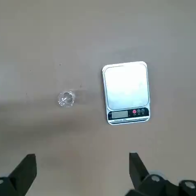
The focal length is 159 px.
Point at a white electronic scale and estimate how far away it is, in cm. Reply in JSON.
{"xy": [126, 92], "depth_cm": 51.4}
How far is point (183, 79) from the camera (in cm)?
53.9
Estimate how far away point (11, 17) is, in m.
0.51
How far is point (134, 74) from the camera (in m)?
0.51
